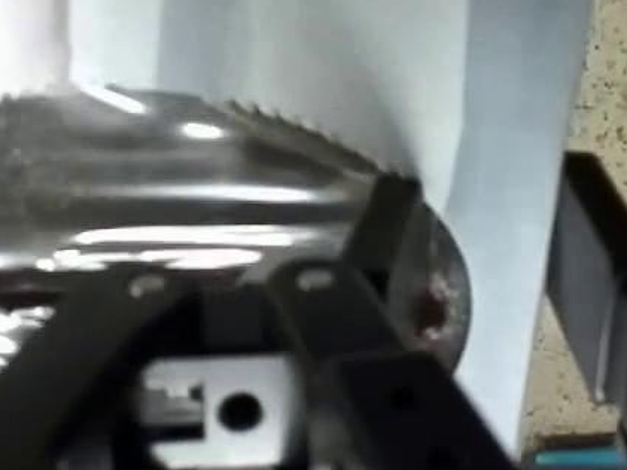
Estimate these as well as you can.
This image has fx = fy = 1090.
How far off is the surface at <29, 182> from whoever took this picture? Use a full sentence.
In camera coordinates, the surface at <29, 182> has a depth of 15.6 cm.
Judging from the image, how far is the surface at <29, 182> from the surface at <568, 280>? Use a full sentence.
The segment joining the surface at <29, 182> and the surface at <568, 280> has a length of 8.2 cm.
How far off is the surface at <64, 3> from whoever took this picture? Use a full sentence.
The surface at <64, 3> appears at a camera distance of 14.7 cm.
Depth to the surface at <444, 46>, please. Use a full sentence.
The z-distance from the camera to the surface at <444, 46> is 15.5 cm.
Give me the depth of the surface at <516, 149>. Use a full sentence.
The camera's distance to the surface at <516, 149> comes out to 16.2 cm.
Depth to the surface at <446, 204>, please. Use a full sentence.
In camera coordinates, the surface at <446, 204> has a depth of 16.3 cm.
